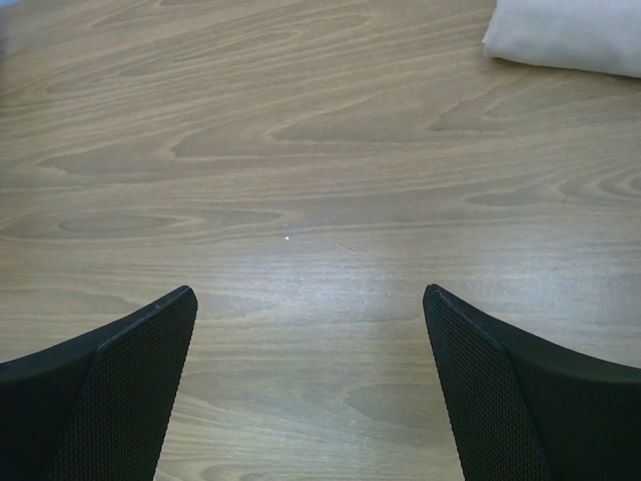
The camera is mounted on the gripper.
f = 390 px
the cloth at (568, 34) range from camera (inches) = 9.4
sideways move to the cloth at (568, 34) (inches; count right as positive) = 6.2
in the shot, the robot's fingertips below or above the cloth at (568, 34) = below
